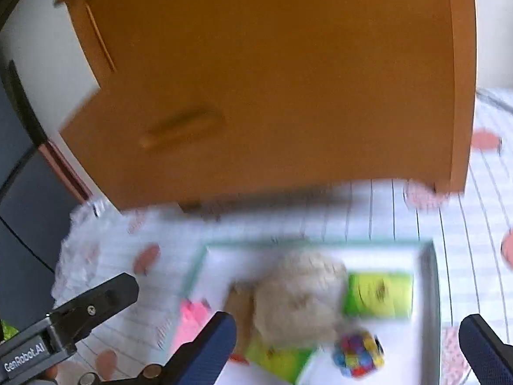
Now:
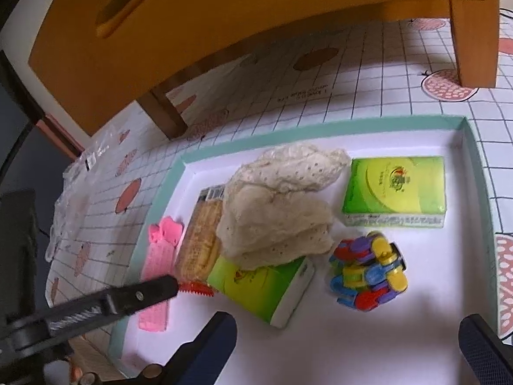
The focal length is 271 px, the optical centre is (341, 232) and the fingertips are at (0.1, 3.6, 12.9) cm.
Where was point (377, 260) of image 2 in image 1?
[366, 350]
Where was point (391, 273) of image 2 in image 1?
[374, 357]
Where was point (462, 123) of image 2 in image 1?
[430, 245]
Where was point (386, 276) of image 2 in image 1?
[371, 359]
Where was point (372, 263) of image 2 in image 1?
[363, 352]
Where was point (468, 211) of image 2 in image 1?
[429, 303]
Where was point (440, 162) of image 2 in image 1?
[410, 279]
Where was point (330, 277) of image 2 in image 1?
[335, 357]
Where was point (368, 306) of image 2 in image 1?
[360, 376]
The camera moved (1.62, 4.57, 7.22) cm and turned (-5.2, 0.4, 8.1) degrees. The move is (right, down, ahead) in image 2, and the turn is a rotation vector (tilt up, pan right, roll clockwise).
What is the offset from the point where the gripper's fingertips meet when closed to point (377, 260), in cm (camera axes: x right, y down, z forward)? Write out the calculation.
In image 1: (366, 350)
Lens distortion: too large to triangulate
Depth ≈ 14.4 cm
Right of the camera = (x - centre x) × depth / focal length = (377 - 341) × 14.4 / 271 = 1.9 cm
Down from the camera = (y - centre y) × depth / focal length = (260 - 232) × 14.4 / 271 = 1.5 cm
From the fingertips = (right, down, depth) - fingertips = (1.9, 1.5, 14.4) - (0.1, 3.6, 12.9) = (1.8, -2.1, 1.5) cm
Between the fingers? no
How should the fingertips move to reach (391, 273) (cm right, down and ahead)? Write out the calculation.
In image 1: (374, 357)
Lens distortion: too large to triangulate
Depth ≈ 14.1 cm
Right of the camera = (x - centre x) × depth / focal length = (391 - 341) × 14.1 / 271 = 2.6 cm
Down from the camera = (y - centre y) × depth / focal length = (273 - 232) × 14.1 / 271 = 2.1 cm
From the fingertips = (right, down, depth) - fingertips = (2.6, 2.1, 14.1) - (0.1, 3.6, 12.9) = (2.5, -1.5, 1.2) cm
Between the fingers? no
